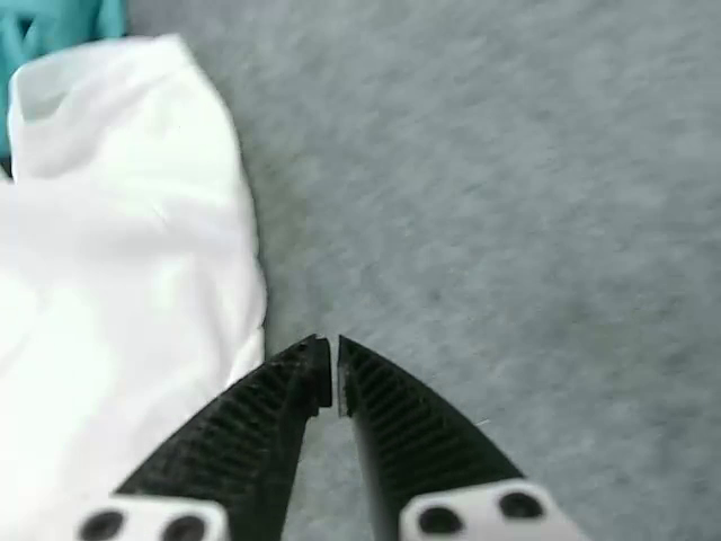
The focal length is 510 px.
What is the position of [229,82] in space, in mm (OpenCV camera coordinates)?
(-62, -90, 254)

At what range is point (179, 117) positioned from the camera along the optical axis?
0.250 m

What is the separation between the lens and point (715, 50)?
24.2 cm

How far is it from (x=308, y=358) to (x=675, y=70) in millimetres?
234

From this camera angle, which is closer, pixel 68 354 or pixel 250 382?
pixel 250 382

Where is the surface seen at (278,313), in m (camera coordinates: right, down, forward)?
(-0.038, 0.025, 0.259)

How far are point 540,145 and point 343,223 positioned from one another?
10.3 cm

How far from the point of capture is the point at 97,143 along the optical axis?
0.249 m

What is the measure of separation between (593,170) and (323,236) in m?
0.135

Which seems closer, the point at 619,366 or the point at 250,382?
the point at 250,382

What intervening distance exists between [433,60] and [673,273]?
15.5 centimetres

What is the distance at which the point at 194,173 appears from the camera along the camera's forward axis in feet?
0.817

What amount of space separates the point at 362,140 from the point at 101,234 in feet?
0.437

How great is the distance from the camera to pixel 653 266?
0.249 m

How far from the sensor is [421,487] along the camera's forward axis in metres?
0.083

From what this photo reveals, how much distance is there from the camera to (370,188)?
254 mm

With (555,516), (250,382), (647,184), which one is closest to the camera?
(555,516)

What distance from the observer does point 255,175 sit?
25.6 cm

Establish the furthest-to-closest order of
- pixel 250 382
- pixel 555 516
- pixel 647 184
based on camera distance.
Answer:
pixel 647 184
pixel 250 382
pixel 555 516

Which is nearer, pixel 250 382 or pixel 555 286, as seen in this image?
pixel 250 382

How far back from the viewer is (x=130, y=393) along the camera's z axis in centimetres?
24.4

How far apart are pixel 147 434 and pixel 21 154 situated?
14.5 cm

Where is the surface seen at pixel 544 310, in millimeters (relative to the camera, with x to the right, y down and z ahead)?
(94, 23, 253)
